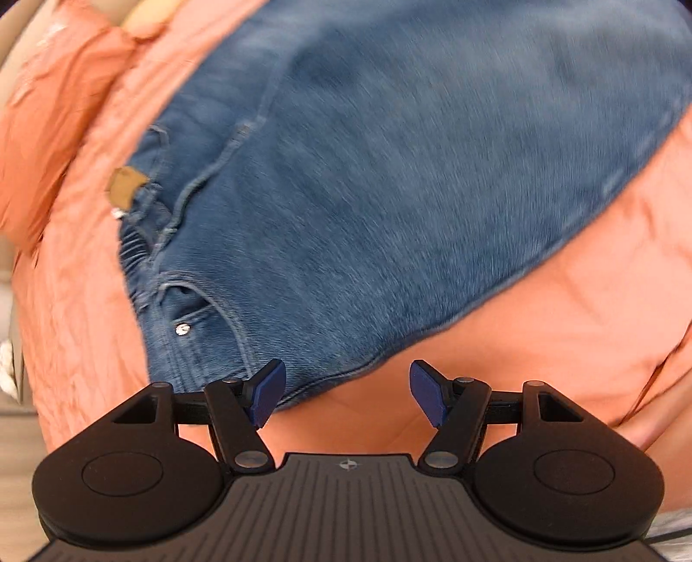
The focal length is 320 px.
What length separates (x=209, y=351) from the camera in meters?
0.207

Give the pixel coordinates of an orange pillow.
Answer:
(56, 113)

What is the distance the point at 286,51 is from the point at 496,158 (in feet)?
0.727

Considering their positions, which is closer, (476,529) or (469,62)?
(476,529)

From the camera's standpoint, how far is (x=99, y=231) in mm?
335

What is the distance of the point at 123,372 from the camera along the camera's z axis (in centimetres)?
27.0

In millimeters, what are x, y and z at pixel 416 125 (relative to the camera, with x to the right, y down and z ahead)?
(41, -101, 173)

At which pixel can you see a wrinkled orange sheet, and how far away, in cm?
(562, 329), 13.9 cm

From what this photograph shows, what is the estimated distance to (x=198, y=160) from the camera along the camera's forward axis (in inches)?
10.40

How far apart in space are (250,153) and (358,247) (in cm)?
10.2

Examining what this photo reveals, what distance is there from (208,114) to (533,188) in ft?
0.992

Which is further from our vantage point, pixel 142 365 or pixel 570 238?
pixel 142 365

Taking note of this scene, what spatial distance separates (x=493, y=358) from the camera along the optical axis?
0.153 meters

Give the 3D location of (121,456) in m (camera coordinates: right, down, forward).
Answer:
(-0.051, 0.036, 0.052)

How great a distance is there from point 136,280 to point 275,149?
0.635ft

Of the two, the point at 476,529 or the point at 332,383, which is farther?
the point at 332,383

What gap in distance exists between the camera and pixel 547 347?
0.141 meters

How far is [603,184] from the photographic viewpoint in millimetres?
136

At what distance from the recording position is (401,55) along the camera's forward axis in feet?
0.566
